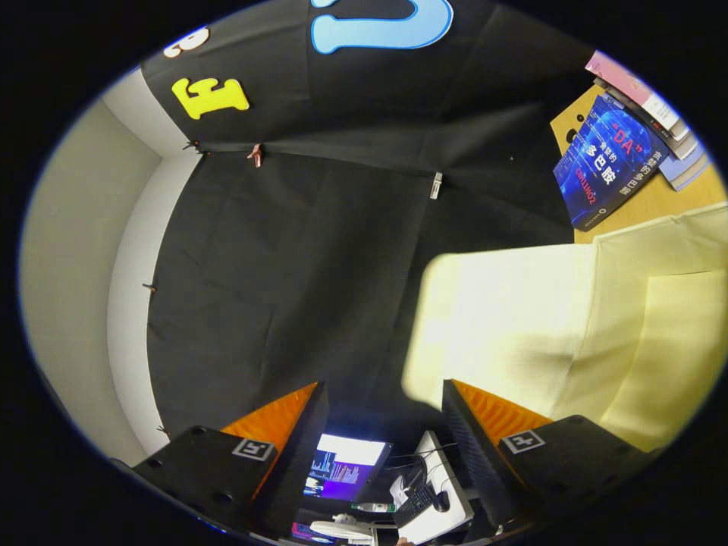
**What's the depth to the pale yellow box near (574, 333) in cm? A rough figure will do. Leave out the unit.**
15

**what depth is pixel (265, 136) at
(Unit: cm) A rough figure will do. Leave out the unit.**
82

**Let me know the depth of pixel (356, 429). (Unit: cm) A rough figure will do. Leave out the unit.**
70

